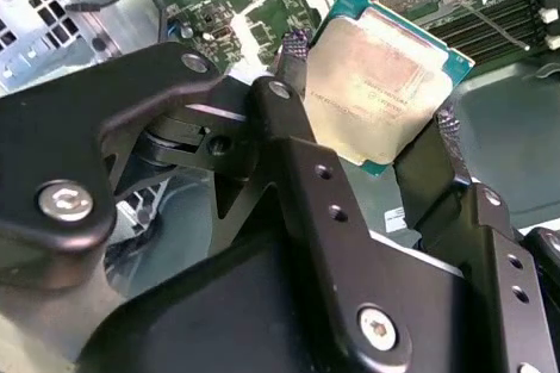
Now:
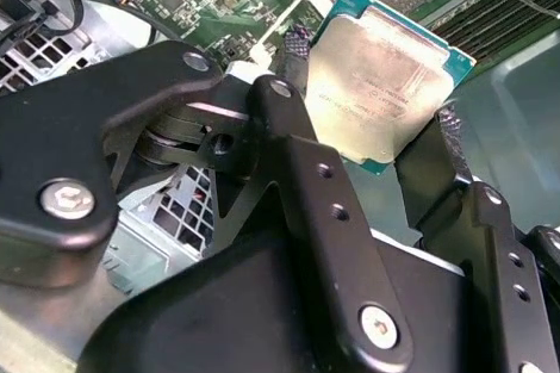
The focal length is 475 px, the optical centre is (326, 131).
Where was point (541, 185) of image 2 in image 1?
hidden
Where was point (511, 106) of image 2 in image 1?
[464, 123]
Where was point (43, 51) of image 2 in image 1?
out of view
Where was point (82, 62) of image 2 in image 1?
out of view
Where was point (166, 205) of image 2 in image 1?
hidden
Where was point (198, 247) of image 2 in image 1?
[135, 206]
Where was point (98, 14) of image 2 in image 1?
out of view
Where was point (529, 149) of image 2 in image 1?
[475, 165]
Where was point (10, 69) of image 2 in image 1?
out of view
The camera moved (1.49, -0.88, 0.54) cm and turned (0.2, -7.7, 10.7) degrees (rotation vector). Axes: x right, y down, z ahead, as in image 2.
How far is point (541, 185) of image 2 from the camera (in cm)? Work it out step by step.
Same point in image 1: hidden, so can't triangulate
Depth by eye ~ 23.0 cm
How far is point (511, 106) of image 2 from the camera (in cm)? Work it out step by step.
Same point in image 1: (464, 123)
Lens distortion: small
Corrected for the turn = (464, 123) rotated by (-0.2, 7.7, -10.7) degrees = (532, 91)
Parallax in x = 532 - 511 = 21 px
Pixels from centre = 532 - 326 = 206 px
Depth = (focal length * move right - pixels from centre * move ahead) / parallax = (475 * 1.49 - 206 * 0.54) / 21 = (707.75 - 111.24) / 21 = 596.51 / 21 = 28.4 cm
